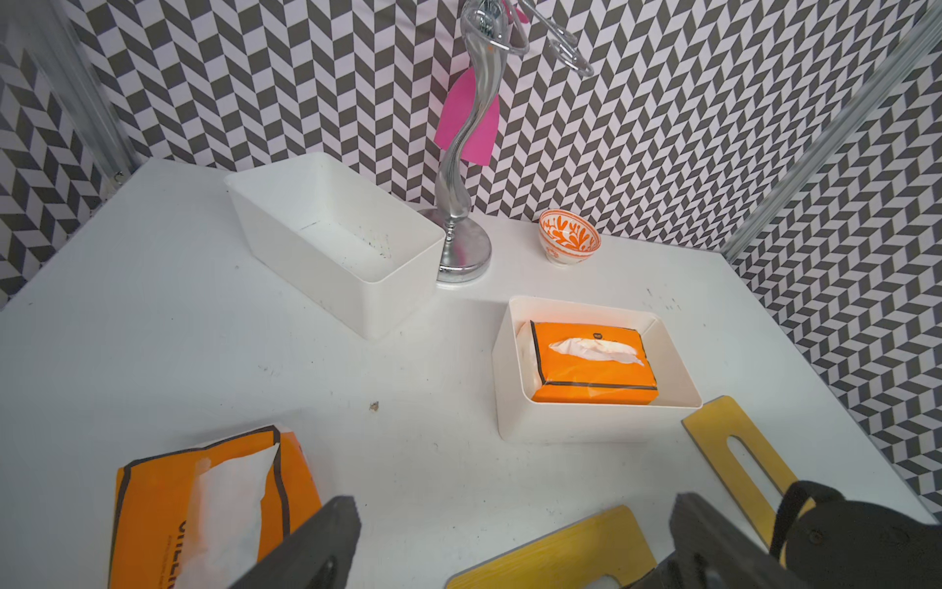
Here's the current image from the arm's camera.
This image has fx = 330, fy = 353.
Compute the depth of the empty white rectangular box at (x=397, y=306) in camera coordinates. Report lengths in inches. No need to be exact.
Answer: 16
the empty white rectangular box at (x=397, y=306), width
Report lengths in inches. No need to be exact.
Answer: 7
